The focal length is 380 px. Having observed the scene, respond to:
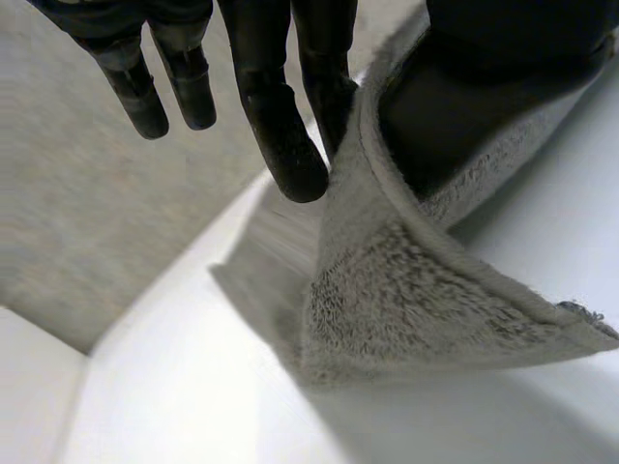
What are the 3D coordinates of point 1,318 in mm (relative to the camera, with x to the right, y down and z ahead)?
(-456, 123, 556)

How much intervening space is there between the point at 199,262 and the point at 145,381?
202mm

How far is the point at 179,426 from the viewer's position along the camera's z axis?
0.309 meters

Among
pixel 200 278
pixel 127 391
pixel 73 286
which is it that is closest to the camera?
pixel 127 391

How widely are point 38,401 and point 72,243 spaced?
9.42 inches

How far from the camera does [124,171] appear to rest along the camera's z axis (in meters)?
0.614

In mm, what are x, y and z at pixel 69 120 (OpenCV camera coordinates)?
(-367, -175, 572)

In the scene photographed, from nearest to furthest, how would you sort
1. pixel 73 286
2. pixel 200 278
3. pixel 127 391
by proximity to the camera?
pixel 127 391 < pixel 200 278 < pixel 73 286

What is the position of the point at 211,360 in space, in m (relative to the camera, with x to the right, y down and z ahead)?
(-0.091, 0.115, 0.348)

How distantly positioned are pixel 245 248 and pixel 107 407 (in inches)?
9.44

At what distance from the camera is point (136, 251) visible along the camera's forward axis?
0.646m

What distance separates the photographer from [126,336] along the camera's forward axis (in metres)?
0.562

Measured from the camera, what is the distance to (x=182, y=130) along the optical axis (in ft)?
2.087

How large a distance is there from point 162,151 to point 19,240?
0.255 meters

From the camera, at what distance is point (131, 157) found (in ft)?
2.014

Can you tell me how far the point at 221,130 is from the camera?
0.660 m

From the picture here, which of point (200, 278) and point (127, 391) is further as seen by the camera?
point (200, 278)

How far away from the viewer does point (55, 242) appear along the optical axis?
59.6cm

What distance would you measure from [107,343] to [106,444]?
26.8 cm

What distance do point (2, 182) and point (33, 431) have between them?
0.354 meters

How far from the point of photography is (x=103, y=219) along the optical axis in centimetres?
61.6

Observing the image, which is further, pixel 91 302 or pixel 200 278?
pixel 91 302

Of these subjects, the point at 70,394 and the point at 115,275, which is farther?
the point at 115,275
